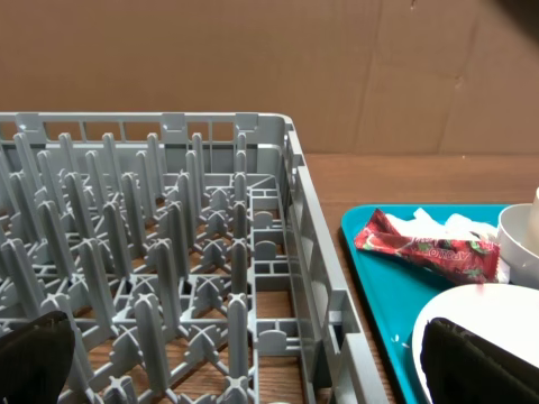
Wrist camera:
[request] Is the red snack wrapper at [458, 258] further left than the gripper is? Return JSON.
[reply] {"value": false}
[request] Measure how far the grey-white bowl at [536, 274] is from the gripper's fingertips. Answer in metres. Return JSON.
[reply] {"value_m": 0.325}
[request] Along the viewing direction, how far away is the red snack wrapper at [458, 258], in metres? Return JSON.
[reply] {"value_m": 0.325}
